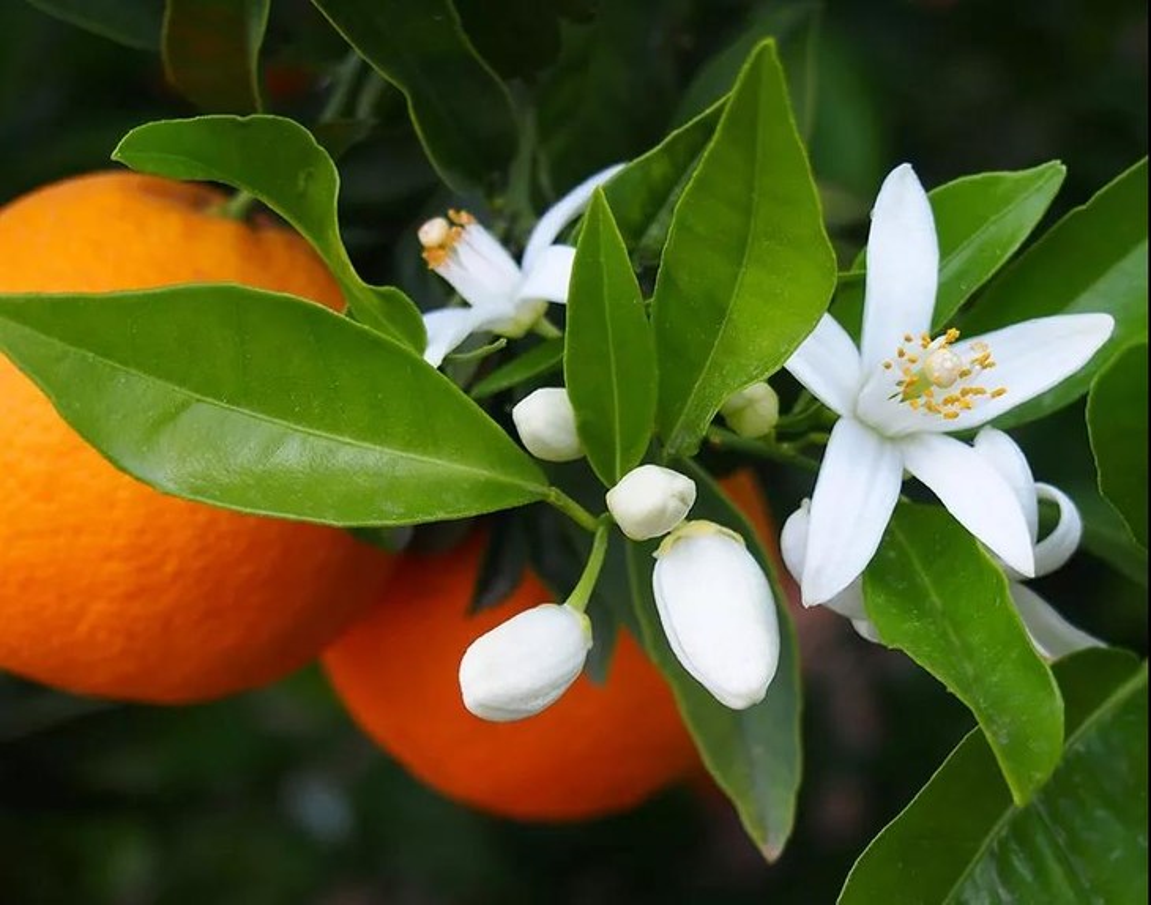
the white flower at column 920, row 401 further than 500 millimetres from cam no
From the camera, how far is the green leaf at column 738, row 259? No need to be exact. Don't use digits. two hundred four millimetres
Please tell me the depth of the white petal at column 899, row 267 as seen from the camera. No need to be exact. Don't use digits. two hundred seventeen millimetres
